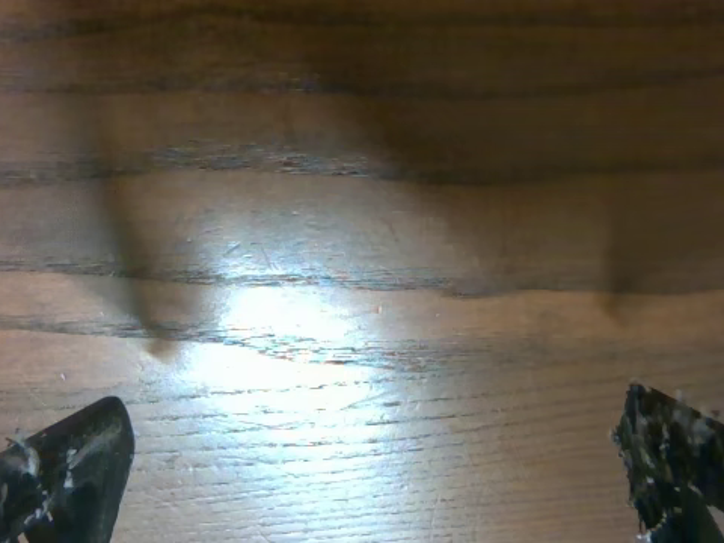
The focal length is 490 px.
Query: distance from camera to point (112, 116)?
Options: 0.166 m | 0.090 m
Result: 0.090 m
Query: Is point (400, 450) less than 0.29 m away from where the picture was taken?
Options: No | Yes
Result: Yes
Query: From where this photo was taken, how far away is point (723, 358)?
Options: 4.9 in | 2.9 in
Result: 4.9 in
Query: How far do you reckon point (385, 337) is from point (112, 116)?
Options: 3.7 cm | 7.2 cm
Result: 7.2 cm
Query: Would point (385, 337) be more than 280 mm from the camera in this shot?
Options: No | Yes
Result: No
